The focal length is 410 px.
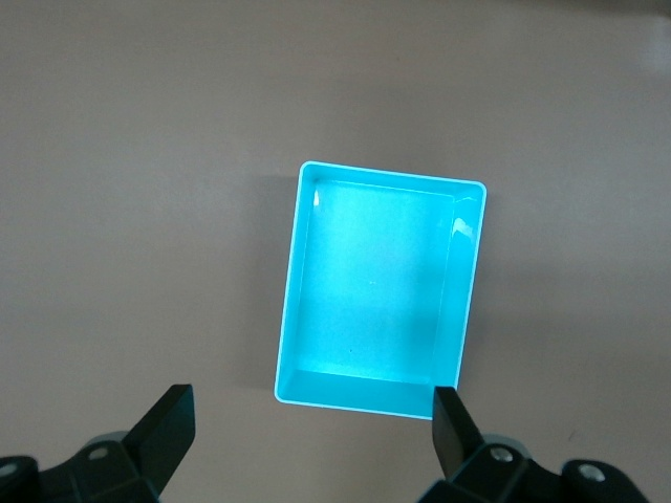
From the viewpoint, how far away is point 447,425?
0.422 feet

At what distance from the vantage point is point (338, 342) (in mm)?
641

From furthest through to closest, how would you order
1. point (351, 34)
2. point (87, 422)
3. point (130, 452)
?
point (87, 422) → point (351, 34) → point (130, 452)

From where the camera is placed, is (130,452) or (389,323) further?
(389,323)

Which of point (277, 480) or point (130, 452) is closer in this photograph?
point (130, 452)

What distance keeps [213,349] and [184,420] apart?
1.715ft

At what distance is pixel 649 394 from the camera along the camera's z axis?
644 mm

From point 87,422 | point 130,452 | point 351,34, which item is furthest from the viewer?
point 87,422

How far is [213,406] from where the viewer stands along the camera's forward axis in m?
0.647

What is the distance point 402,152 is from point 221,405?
0.488 meters

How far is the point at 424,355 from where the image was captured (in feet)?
2.106

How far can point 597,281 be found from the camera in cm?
63.2

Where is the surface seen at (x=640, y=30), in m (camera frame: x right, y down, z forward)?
(0.452, -0.338, 0.606)

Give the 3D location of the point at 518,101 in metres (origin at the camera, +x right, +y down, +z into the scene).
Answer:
(0.273, -0.235, 0.613)

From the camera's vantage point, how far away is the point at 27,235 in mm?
626

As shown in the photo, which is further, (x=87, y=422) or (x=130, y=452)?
(x=87, y=422)

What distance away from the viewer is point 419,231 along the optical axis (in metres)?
0.628

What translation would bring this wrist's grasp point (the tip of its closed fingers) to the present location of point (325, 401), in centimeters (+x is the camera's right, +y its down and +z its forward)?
(-0.8, 13.8, 39.4)

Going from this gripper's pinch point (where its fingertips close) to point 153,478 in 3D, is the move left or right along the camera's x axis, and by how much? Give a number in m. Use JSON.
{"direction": "left", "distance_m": 0.045}

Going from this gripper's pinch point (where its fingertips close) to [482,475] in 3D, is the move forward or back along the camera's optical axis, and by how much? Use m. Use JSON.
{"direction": "back", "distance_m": 0.065}

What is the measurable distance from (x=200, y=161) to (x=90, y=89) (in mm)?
198

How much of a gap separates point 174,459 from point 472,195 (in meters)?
0.510

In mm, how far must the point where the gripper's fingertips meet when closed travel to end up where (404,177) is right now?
417

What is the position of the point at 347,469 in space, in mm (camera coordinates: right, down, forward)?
(14, 346, 654)

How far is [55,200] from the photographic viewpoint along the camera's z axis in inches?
24.52

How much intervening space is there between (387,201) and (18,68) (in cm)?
59.2

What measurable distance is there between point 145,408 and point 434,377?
0.462 metres
